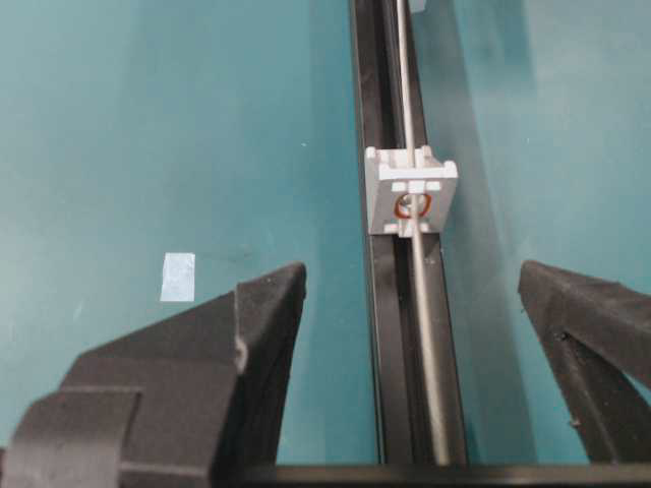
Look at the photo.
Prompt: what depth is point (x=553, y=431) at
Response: Point (x=553, y=431) lies at roughly 7.6 inches from the camera.

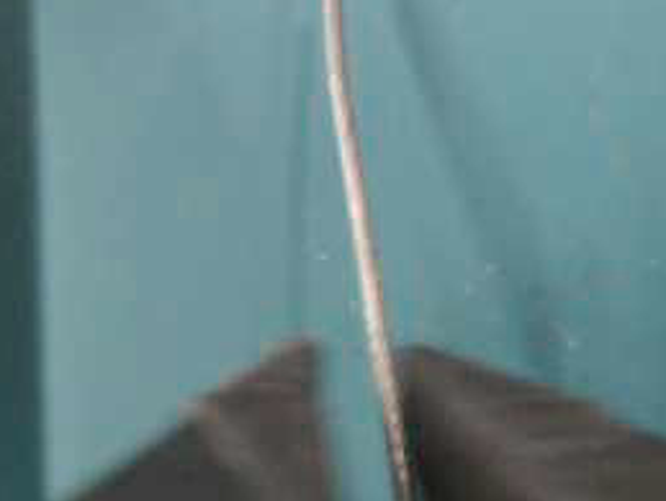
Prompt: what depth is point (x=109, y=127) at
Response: Point (x=109, y=127) lies at roughly 7.9 inches from the camera.

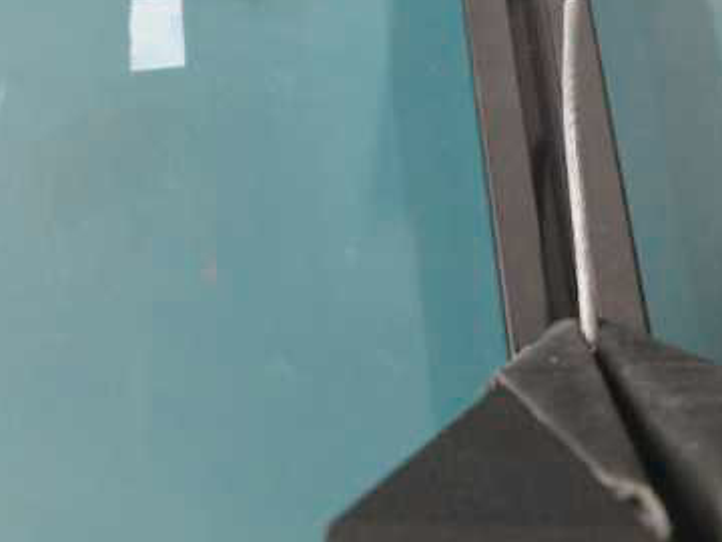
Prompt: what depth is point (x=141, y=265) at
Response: Point (x=141, y=265) lies at roughly 9.2 inches from the camera.

